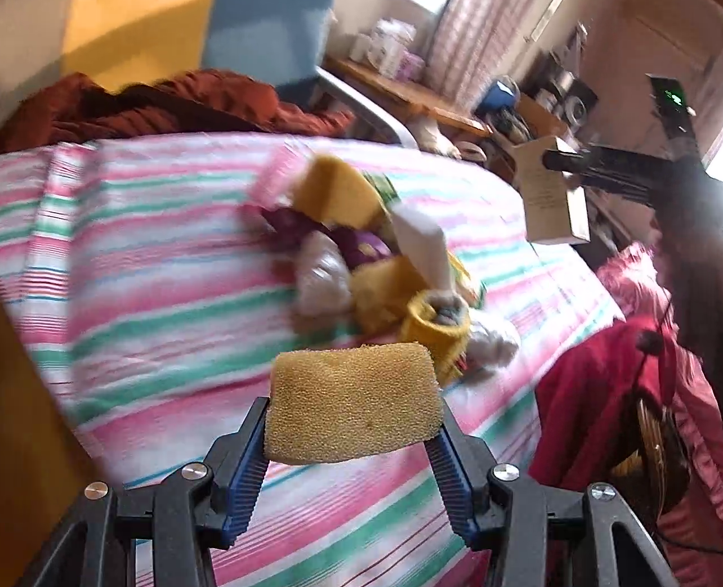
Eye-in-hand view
Q1. The yellow sock at pixel (436, 325) and the striped tablecloth at pixel (160, 280): distance?
A1. 8 inches

Q2. How far back from the lens is the red garment at pixel (599, 398)?
A2. 10 inches

Q3. Between the red garment at pixel (599, 398) and the yellow sponge at pixel (351, 404), how far is it?
A3. 11 inches

Q4. What distance separates the spot at pixel (216, 192) from the spot at pixel (532, 121)?
A4. 88 inches

Q5. How far does the yellow sponge at pixel (351, 404) lie from the point of view of this shot?
A5. 4 inches

Q6. What's the camera's distance to the striped tablecloth at pixel (160, 280)?
A6. 9 inches

Q7. Can you tell how far the spot at pixel (201, 36) is from the camera?
A7. 25 inches

Q8. Judging from the image, how far is the spot at pixel (170, 249) from the spot at pixel (201, 36)?
A8. 31 inches

